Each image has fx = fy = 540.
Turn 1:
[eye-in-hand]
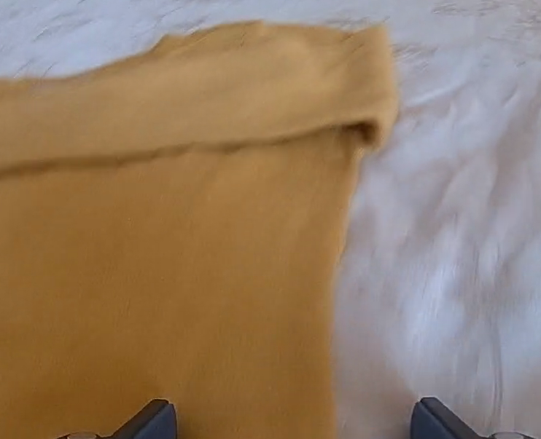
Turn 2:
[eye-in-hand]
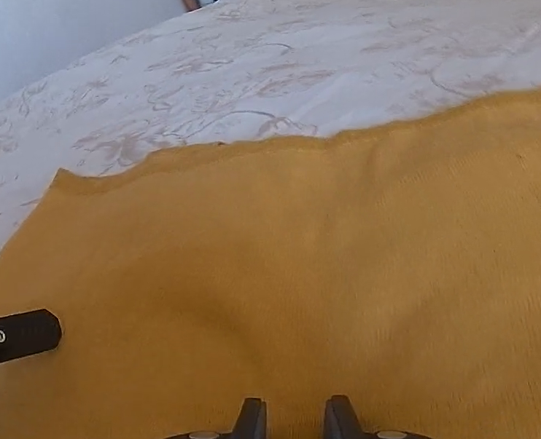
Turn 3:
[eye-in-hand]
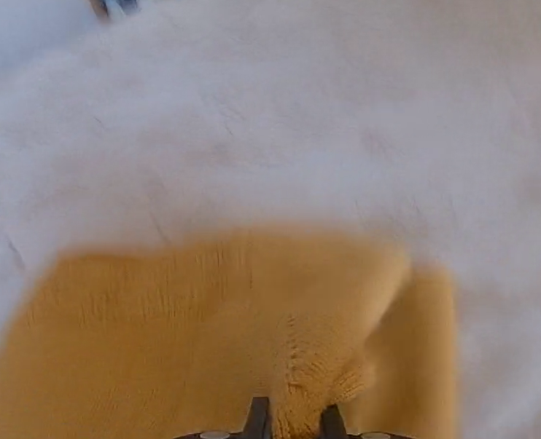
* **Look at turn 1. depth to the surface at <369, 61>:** 31 cm
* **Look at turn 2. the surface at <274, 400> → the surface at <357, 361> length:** 3 cm
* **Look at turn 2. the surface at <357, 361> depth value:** 16 cm
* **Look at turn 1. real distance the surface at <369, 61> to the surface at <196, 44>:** 12 cm
